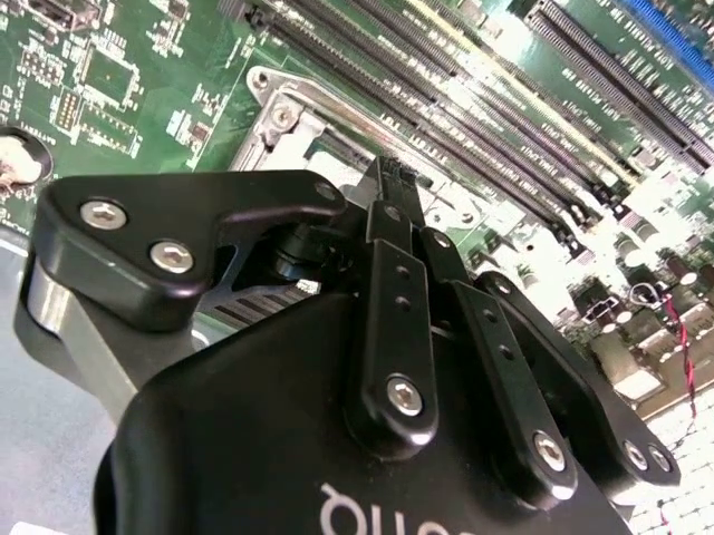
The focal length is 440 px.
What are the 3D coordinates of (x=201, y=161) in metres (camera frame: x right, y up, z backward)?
(-0.060, 0.041, -0.173)

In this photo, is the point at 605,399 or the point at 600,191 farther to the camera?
the point at 600,191

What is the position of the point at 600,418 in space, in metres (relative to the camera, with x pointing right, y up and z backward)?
(0.053, -0.033, -0.094)

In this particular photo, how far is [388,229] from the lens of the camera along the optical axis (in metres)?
0.12

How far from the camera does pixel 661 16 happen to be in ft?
0.45

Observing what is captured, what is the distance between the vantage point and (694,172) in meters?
0.16

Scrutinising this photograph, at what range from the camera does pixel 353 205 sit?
132 mm

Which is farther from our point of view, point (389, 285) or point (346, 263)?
point (346, 263)

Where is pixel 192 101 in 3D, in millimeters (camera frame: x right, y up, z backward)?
(-59, 60, -160)

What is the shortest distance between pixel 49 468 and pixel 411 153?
0.548 ft

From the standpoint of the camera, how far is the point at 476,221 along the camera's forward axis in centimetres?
18.4

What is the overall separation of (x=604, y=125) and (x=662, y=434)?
134mm

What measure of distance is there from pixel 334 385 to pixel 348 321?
0.02 m

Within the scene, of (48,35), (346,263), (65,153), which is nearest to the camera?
(346,263)

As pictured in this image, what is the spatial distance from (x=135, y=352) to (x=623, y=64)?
0.17 m

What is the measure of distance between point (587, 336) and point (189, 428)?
8.39 inches

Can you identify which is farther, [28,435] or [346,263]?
[28,435]

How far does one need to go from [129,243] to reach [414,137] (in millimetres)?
117

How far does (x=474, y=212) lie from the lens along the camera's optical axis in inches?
7.13

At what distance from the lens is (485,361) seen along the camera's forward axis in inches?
3.42

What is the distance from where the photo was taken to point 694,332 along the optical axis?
193mm

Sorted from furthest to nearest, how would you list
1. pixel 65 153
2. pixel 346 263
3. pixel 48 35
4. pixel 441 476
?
pixel 65 153 > pixel 48 35 > pixel 346 263 > pixel 441 476

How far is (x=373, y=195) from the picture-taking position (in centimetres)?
14.6
